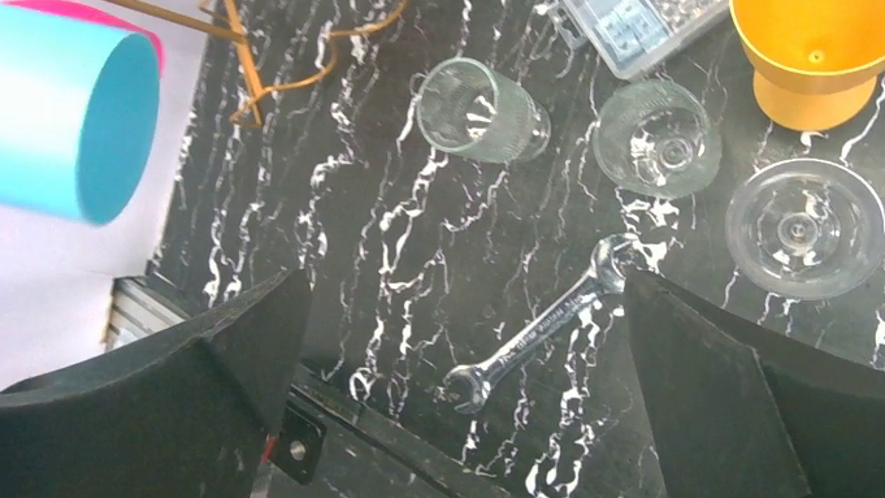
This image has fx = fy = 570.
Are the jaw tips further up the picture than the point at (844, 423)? yes
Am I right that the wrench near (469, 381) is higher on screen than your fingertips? no
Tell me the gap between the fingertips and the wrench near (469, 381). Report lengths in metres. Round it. approx 0.39 meters
